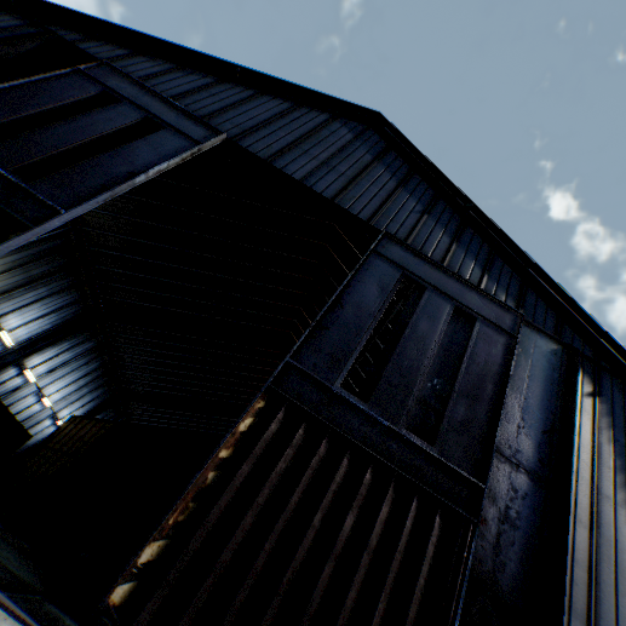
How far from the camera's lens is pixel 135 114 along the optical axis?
11.4 meters

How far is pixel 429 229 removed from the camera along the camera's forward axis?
1229cm

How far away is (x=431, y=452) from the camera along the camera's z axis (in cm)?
741

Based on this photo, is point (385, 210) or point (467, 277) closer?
point (467, 277)

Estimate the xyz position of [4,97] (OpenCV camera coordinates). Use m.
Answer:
(-7.84, -5.50, 10.30)

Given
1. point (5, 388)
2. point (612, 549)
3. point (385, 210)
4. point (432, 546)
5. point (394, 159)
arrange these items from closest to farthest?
point (432, 546)
point (612, 549)
point (385, 210)
point (394, 159)
point (5, 388)

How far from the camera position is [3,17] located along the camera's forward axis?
12.8 metres

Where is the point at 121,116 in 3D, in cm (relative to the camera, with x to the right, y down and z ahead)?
(-531, -548, 1115)

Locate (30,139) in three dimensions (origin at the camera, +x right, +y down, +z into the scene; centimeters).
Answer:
(-674, -415, 965)

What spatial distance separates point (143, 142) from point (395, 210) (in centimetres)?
754

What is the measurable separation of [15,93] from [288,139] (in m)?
7.45

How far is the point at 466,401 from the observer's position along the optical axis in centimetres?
842

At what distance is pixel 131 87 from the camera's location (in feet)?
39.8

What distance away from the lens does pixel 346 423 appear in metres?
7.37

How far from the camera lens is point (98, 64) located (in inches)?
487

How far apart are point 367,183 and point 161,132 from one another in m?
6.38

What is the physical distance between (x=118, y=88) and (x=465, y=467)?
13.8 m

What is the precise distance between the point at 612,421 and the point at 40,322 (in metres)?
27.8

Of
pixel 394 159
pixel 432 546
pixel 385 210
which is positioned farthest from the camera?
pixel 394 159

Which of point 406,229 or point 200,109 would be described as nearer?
point 406,229

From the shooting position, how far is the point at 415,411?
8.11m

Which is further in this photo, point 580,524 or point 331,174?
point 331,174

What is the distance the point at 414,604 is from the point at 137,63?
16664 mm
